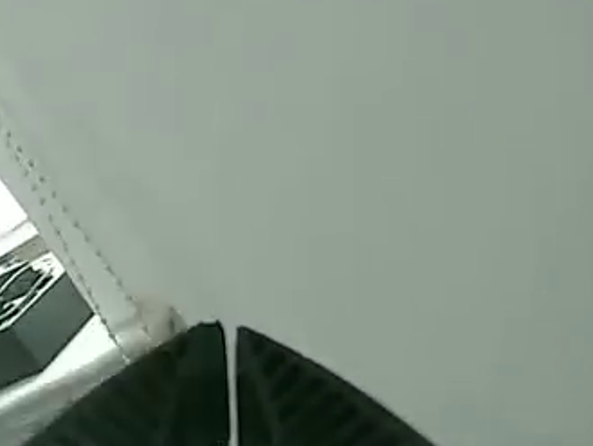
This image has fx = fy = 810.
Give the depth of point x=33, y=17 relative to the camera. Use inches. I'd say 21.4in.
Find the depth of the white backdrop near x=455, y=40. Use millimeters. Somewhere near 497mm.
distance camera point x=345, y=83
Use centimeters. 52.3cm from the camera.
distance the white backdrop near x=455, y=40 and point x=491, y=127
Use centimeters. That's roughly 6.0cm.
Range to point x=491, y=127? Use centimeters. 51.7cm, roughly.
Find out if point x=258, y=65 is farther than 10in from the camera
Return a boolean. true
